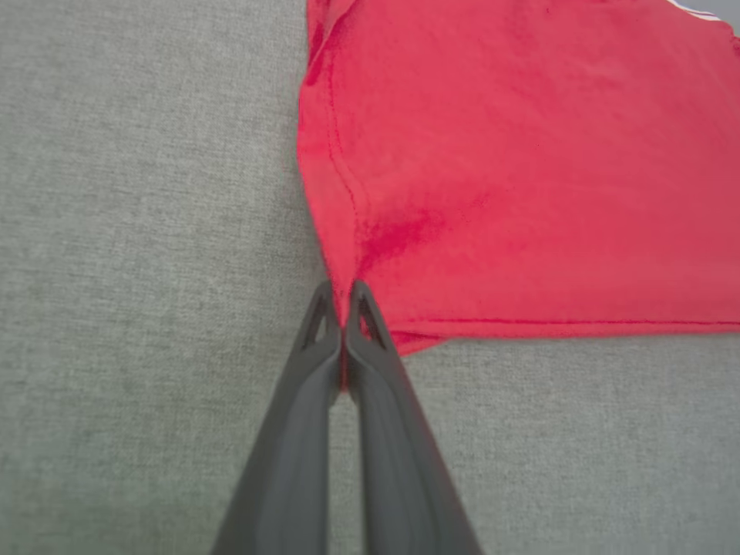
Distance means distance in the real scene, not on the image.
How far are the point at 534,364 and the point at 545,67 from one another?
165 mm

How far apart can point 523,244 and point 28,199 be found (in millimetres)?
192

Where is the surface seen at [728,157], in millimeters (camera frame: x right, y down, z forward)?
(221, -74, 231)

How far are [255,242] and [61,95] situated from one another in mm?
98

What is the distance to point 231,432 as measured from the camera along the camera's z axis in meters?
0.13

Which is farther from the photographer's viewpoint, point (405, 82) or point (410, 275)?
point (405, 82)

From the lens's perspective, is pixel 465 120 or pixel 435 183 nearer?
pixel 435 183

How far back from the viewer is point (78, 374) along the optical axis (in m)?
0.12

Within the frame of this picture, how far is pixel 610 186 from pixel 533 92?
0.208 ft

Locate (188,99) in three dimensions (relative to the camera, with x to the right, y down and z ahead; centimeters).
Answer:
(-7.5, -7.4, 15.0)

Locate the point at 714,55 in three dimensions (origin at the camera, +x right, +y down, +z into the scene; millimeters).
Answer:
(239, -154, 255)

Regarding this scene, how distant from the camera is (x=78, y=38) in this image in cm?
14.7

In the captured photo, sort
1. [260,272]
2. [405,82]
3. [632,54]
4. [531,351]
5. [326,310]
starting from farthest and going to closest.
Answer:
[632,54] > [405,82] > [531,351] > [260,272] > [326,310]

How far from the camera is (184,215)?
0.14m

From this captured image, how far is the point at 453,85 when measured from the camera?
0.614 feet

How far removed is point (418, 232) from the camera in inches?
5.93

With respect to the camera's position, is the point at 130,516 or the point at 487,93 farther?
the point at 487,93

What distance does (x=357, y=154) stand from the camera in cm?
15.8

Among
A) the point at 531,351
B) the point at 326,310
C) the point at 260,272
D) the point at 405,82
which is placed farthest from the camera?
the point at 405,82

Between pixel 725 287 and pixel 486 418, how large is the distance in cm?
14.9

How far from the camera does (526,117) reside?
0.19 meters

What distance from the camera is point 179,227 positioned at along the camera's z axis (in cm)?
13.5

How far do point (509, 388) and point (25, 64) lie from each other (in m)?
0.23
